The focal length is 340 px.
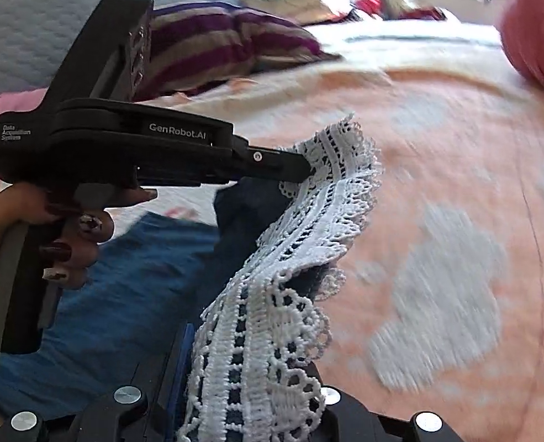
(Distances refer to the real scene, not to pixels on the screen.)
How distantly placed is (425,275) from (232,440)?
20.2 centimetres

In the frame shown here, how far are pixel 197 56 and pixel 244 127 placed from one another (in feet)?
1.124

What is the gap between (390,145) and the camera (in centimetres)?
39.9

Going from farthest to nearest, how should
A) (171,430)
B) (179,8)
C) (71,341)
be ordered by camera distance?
(179,8)
(71,341)
(171,430)

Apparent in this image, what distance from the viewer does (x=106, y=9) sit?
0.144m

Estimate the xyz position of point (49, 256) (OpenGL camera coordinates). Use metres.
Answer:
(-0.113, -0.017, -0.146)

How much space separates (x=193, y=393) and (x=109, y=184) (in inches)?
4.96

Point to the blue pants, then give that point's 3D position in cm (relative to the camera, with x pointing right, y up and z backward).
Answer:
(124, 294), at (-11.9, -5.9, -25.2)

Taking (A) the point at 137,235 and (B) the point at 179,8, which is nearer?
(A) the point at 137,235

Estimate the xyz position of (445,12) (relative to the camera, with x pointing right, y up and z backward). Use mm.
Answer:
(1302, 1506, -1880)

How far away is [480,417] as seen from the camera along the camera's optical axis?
13.0 cm

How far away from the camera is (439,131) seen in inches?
15.94

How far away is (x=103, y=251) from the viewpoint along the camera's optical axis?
0.992 feet

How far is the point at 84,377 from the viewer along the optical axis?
0.608 feet

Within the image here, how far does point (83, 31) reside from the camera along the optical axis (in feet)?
0.460

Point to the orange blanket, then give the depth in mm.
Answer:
(472,173), 318 mm

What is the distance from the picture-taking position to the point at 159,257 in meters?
0.281

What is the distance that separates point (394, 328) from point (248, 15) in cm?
89.9

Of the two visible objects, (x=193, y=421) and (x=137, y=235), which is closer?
(x=193, y=421)
